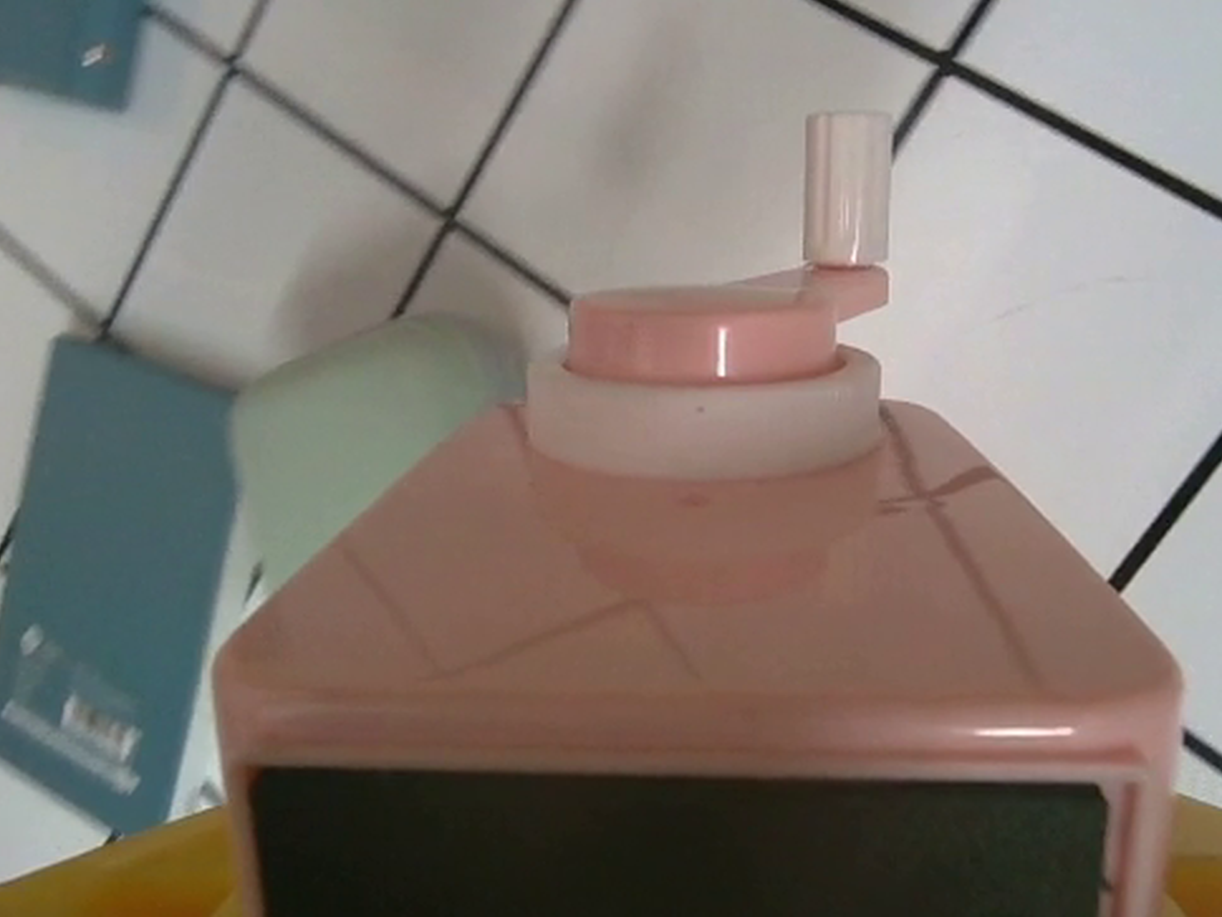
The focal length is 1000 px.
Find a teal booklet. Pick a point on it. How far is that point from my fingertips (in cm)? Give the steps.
Where the fingertips would meet: at (687, 820), depth ~ 9.3 cm
Teal booklet: at (102, 637), depth ~ 32.1 cm
Forward = object depth - fingertip depth = 32.1 - 9.3 = 22.8 cm
Right of the fingertips ~ -18.5 cm
Down from the fingertips ~ 2.6 cm
Total distance = sqrt(forward**2 + right**2 + down**2) = sqrt(22.8**2 + (-18.5)**2 + 2.6**2) = 29.5 cm
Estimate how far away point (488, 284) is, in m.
0.284
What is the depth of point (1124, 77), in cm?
22.4
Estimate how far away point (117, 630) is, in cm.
31.9
